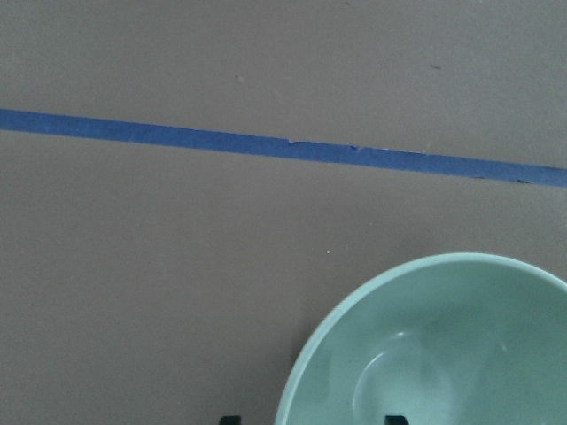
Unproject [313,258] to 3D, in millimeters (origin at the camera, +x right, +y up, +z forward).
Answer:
(14, -20, 193)

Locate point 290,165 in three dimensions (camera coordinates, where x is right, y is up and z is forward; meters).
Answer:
(0.003, 0.024, 0.198)

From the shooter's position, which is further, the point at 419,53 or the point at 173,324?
the point at 419,53

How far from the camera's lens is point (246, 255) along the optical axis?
19.0cm

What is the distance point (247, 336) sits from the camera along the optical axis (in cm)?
18.6

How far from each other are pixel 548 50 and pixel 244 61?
163mm

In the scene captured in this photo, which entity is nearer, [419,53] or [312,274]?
[312,274]

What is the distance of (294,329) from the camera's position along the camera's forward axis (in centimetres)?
18.8

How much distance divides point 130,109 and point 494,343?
20.1 cm

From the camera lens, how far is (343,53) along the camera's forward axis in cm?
20.8

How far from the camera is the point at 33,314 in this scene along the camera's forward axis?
0.585 feet

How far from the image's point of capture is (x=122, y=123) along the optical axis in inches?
7.61

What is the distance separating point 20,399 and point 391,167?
0.195m

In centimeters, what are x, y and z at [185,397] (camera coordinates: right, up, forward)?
(-4.3, -8.0, 18.0)

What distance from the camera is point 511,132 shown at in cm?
21.1

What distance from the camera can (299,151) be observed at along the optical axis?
0.199m

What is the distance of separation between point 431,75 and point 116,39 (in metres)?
0.158

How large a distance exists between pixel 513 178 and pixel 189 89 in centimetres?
16.7

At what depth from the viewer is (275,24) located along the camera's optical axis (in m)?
0.207

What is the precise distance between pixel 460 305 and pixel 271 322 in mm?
86
